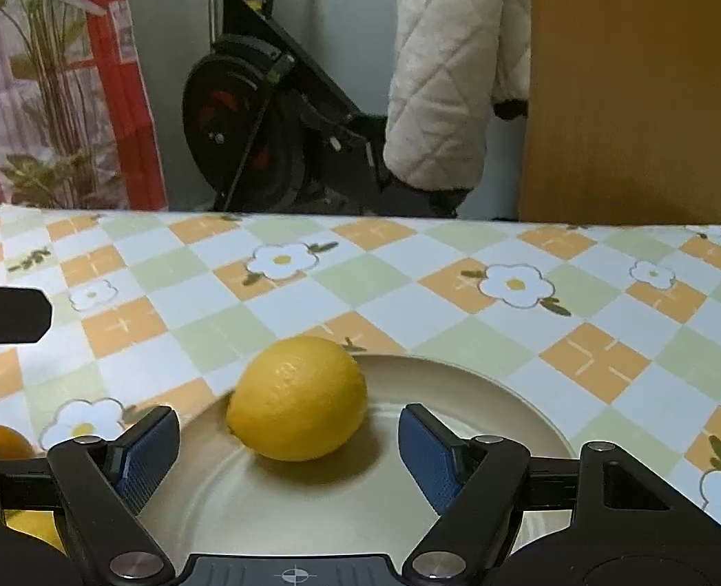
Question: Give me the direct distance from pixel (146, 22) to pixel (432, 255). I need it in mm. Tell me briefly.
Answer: roughly 1321 mm

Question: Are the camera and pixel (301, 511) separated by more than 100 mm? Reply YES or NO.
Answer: YES

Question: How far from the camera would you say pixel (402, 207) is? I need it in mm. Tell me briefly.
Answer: It's about 1067 mm away.

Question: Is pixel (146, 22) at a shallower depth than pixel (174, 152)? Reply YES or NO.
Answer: YES

